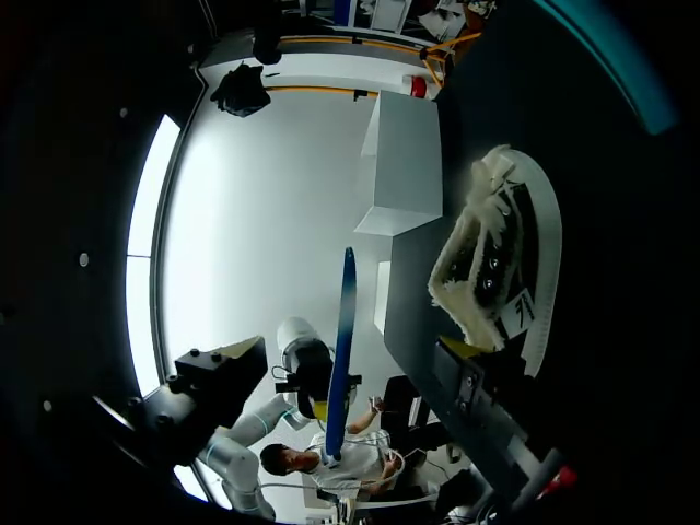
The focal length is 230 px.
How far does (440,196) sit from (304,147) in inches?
59.87

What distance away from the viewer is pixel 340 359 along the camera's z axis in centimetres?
18.7

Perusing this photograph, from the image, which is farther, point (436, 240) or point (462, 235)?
point (436, 240)

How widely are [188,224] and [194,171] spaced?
0.48 m

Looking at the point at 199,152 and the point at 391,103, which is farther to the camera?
the point at 199,152

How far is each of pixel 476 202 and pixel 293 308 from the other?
152.8cm

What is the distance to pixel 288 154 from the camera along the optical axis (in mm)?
1607

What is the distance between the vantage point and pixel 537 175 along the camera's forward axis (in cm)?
15.1

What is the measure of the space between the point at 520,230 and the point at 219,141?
2151mm

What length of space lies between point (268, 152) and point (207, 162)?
57.0cm

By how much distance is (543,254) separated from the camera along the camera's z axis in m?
0.14

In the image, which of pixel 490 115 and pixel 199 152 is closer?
pixel 490 115

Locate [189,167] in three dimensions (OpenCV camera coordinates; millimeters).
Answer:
(-1415, -812, 1523)

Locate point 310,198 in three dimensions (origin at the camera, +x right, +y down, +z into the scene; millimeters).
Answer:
(-302, -452, 1611)

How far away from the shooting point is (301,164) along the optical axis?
5.295 ft

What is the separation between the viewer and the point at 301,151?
5.309ft

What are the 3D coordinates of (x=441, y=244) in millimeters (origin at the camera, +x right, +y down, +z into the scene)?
(174, -32, 424)

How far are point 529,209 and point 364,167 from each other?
0.69 metres

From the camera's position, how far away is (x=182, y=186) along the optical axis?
1513mm

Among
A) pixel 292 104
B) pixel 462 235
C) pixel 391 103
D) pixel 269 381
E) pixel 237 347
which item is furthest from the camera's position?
pixel 292 104

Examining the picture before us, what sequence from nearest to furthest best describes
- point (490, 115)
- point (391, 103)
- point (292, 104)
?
point (490, 115)
point (391, 103)
point (292, 104)

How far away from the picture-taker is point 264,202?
1578 mm

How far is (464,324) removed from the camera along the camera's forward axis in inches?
8.30
